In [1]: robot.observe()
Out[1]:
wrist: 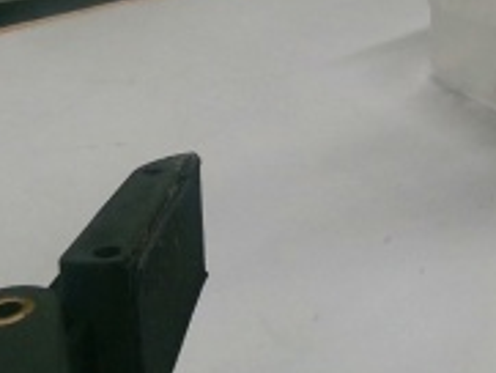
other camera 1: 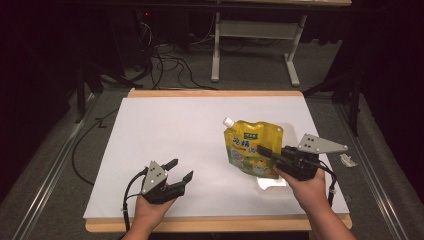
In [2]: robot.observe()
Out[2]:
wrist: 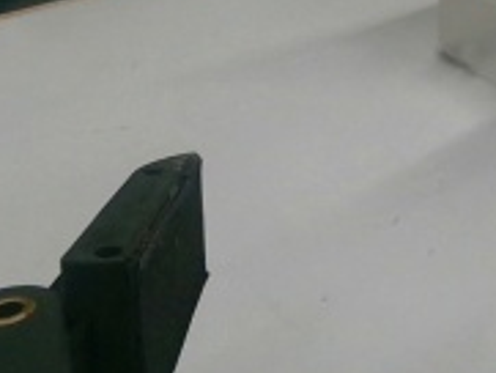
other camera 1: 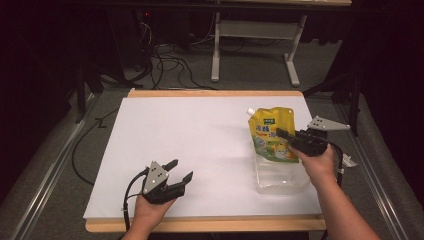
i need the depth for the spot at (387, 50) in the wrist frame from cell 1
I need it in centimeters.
40.7

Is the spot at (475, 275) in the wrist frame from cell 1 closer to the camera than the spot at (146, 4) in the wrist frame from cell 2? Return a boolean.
True

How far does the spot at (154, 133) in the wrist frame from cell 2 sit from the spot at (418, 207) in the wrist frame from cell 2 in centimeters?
14.2

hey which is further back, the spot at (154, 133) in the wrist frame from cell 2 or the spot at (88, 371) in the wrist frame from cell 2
spot at (154, 133) in the wrist frame from cell 2

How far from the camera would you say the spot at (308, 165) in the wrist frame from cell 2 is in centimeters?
29.0

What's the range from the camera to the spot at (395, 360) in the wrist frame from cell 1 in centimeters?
21.3

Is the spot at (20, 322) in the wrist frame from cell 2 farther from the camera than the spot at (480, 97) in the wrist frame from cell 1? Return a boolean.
False

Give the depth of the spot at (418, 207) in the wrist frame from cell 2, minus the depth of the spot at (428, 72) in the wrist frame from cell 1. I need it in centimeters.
-11.8

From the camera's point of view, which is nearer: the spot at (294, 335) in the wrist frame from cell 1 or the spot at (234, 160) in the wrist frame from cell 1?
spot at (294, 335) in the wrist frame from cell 1

